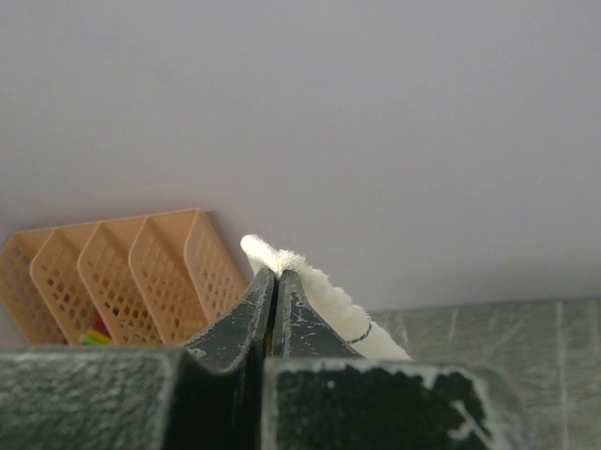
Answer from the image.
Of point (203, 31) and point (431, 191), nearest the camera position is point (203, 31).
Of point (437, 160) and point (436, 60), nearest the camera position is point (436, 60).
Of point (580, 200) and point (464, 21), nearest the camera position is point (464, 21).
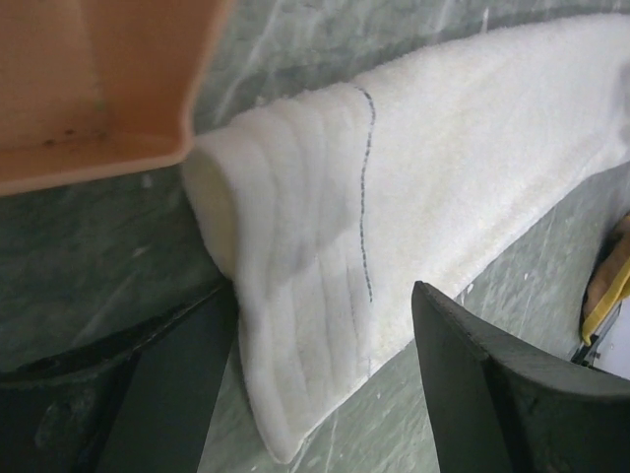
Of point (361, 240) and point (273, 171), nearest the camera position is point (273, 171).
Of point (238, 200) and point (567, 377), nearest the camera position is point (567, 377).
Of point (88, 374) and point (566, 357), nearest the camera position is point (88, 374).
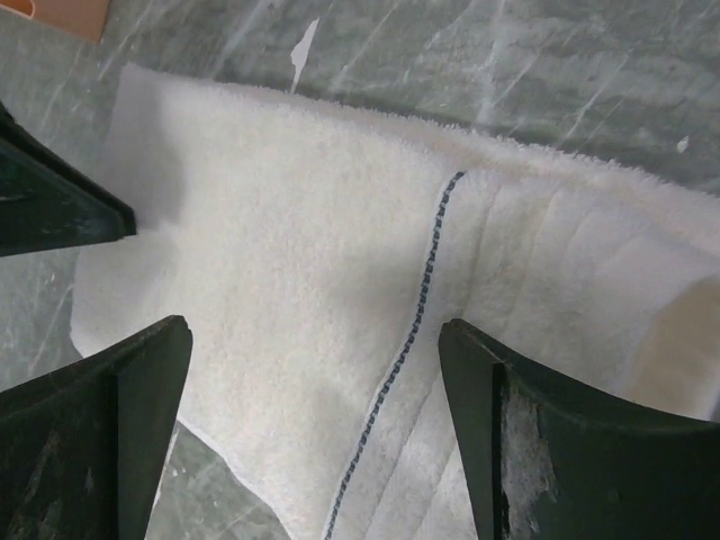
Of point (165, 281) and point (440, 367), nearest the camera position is point (440, 367).
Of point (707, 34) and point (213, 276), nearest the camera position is point (707, 34).
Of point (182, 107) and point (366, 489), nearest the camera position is point (366, 489).
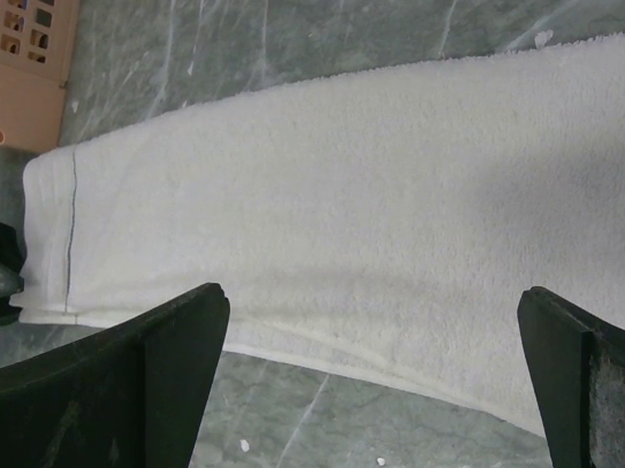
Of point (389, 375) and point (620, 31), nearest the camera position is point (620, 31).
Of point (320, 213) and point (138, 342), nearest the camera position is point (138, 342).
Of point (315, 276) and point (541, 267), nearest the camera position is point (541, 267).
